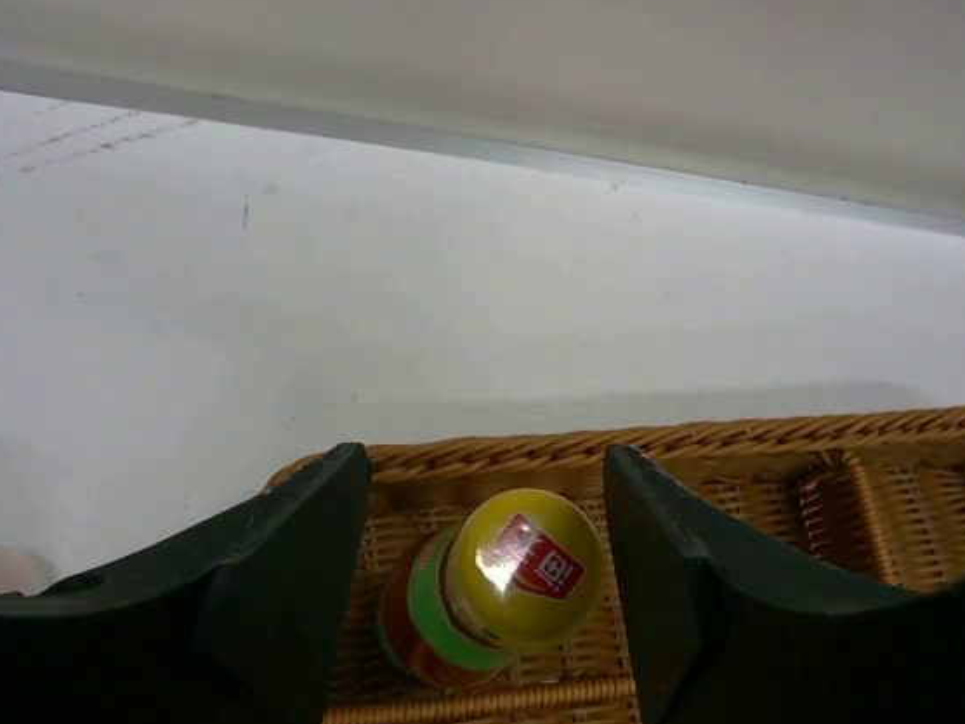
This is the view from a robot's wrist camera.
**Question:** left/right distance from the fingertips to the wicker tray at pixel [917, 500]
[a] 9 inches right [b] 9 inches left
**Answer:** [a] 9 inches right

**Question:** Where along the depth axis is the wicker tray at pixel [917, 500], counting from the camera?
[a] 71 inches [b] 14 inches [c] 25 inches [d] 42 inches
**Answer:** [b] 14 inches

